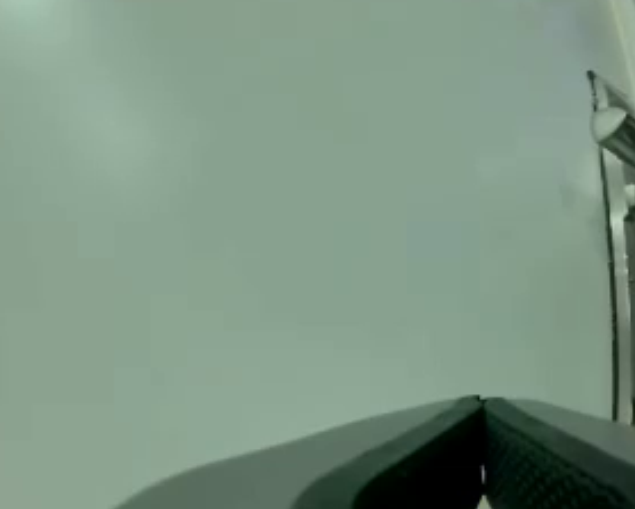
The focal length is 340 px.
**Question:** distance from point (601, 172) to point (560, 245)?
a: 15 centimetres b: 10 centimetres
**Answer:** b: 10 centimetres

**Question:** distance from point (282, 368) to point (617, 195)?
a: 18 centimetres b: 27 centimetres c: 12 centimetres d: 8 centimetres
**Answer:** b: 27 centimetres

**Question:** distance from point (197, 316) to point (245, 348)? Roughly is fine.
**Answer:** 2 centimetres

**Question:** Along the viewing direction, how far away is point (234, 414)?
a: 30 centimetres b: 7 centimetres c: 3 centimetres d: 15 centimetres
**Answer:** d: 15 centimetres

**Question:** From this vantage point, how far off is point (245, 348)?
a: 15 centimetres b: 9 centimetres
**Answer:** a: 15 centimetres

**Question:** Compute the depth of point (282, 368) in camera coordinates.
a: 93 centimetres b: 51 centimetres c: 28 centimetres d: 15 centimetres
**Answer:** d: 15 centimetres

